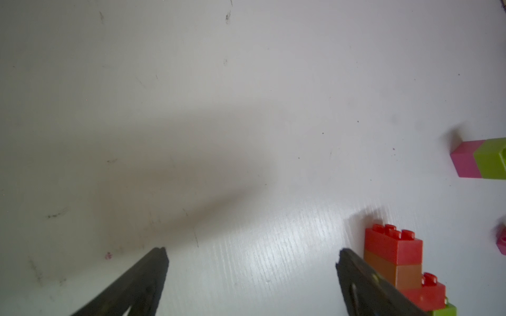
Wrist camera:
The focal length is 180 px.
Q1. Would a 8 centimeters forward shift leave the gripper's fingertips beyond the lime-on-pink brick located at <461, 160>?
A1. no

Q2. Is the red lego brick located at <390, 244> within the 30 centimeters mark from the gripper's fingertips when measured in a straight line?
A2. yes

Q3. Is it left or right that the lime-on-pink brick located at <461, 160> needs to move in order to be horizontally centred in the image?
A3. left

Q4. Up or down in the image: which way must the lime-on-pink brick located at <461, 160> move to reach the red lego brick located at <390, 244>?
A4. down

